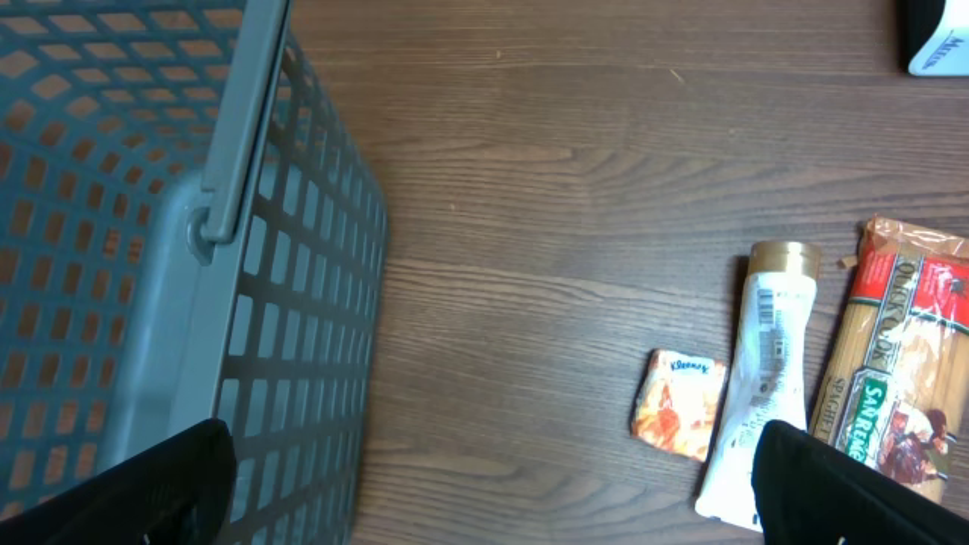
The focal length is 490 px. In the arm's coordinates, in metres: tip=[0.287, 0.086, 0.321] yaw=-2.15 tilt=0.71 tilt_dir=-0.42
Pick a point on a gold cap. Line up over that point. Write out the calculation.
Gold cap: pixel (778, 256)
Spot straight below the gripper: (537, 407)
Gap right in the picture ~ 0.182 m
Gap up in the picture ~ 0.111 m
Picture right, in the arm's axes = (cos(yaw), sin(yaw)) = (cos(-2.15), sin(-2.15)) = (-0.547, -0.837)
Picture up, in the arm's axes = (-sin(yaw), cos(yaw)) = (0.837, -0.547)
Move = gap right * picture right + gap up * picture up = 0.182 * (-0.547, -0.837) + 0.111 * (0.837, -0.547) = (-0.007, -0.213) m
Target = tip + move = (0.287, 0.086) + (-0.007, -0.213) = (0.280, -0.127) m
Distance to move = sqrt((-0.007)**2 + (-0.213)**2) = 0.213 m
Lined up already (within 0.02 m)? 0.213 >= 0.02, so no
